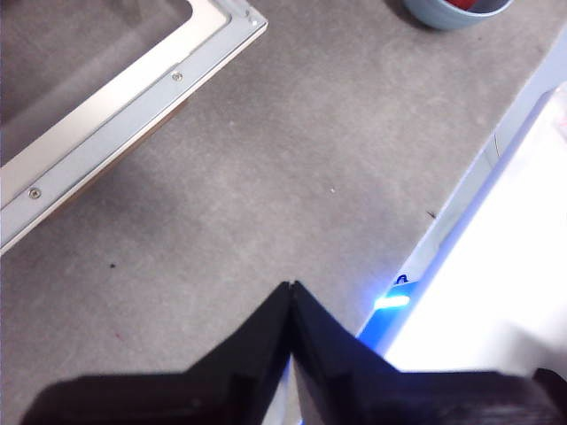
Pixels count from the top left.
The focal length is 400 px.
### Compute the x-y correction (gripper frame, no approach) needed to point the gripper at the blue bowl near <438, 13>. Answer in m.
Right: 0.140 m, up: 0.115 m

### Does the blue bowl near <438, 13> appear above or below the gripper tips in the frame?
Above

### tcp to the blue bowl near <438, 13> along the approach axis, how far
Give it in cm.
31.0 cm

